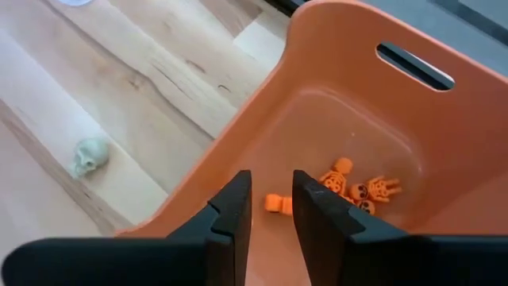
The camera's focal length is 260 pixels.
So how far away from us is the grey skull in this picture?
19.5 cm

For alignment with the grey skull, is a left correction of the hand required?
yes

